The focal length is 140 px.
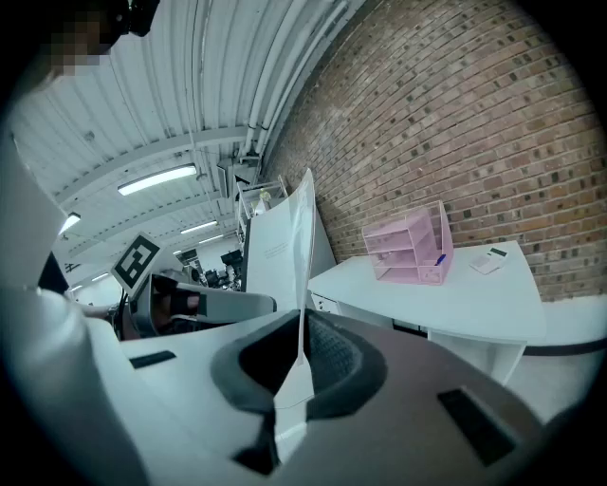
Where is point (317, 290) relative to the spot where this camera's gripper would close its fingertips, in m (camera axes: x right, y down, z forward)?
(0.102, 0.277, 0.775)

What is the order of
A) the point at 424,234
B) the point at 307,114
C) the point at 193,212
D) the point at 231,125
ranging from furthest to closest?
the point at 193,212 → the point at 231,125 → the point at 307,114 → the point at 424,234

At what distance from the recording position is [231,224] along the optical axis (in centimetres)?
390.1

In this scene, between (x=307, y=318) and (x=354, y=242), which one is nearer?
(x=307, y=318)

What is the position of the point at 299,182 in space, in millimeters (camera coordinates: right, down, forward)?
(-38, -687, 1673)

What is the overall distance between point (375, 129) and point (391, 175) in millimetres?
321

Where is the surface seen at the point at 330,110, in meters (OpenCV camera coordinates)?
(0.231, -1.058, 0.933)

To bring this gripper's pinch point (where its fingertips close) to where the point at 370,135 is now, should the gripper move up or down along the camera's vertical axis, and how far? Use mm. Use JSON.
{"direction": "up", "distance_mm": 746}

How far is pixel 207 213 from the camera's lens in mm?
3661

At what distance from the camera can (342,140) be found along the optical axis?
970mm

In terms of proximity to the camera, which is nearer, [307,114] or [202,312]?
[202,312]

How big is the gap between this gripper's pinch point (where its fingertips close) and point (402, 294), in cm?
57.2

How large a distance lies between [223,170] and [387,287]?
2.64 metres

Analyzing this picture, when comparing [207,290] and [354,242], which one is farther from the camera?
[354,242]

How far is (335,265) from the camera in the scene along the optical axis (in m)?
1.44

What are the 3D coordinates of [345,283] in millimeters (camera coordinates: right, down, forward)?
(259, 264, 817)

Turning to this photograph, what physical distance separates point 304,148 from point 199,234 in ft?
12.95

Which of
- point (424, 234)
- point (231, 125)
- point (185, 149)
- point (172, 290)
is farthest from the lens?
point (231, 125)

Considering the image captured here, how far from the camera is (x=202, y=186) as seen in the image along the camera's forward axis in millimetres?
2725

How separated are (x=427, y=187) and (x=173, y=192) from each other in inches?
155.84

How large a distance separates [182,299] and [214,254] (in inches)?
190.55

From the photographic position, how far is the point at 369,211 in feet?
3.31

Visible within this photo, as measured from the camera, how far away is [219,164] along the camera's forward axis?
2.01m

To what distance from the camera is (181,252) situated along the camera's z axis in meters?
3.59

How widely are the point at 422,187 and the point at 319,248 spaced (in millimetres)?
975

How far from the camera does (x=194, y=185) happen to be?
256.6cm

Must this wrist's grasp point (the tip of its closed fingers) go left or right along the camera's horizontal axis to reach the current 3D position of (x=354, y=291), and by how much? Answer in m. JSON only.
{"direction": "right", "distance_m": 0.270}
